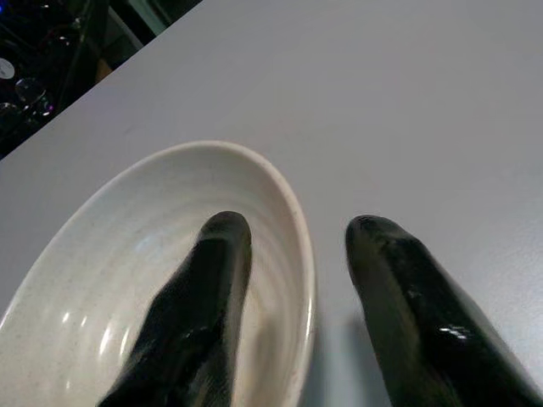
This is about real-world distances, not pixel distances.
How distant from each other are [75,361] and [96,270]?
4.3cm

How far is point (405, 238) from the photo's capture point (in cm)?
8.0

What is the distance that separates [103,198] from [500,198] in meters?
0.18

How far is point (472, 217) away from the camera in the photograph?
0.14 meters

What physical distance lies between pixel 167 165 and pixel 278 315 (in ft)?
0.28

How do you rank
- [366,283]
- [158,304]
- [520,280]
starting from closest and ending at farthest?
[158,304]
[366,283]
[520,280]

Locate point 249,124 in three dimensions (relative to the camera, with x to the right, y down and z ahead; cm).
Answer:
(-1.7, -5.3, 23.8)

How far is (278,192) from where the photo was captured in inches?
4.62

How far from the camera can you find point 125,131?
321 millimetres

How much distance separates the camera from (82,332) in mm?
169

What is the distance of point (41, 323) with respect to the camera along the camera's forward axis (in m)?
0.16

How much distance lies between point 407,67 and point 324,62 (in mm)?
60

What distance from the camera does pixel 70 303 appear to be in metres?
0.17

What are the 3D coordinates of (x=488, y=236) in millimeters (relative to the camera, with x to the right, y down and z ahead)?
(81, 13, 130)

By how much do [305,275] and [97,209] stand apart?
12.3 centimetres

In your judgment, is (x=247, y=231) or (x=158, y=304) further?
(x=247, y=231)

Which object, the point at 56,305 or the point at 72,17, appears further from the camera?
the point at 72,17

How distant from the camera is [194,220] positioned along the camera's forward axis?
17.2cm

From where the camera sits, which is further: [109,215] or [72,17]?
[72,17]

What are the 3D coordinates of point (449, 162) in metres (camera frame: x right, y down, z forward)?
(0.078, -0.017, 0.153)

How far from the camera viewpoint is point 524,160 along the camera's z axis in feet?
0.45

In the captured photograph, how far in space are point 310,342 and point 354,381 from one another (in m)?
0.04

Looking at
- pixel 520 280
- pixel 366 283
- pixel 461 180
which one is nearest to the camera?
pixel 366 283
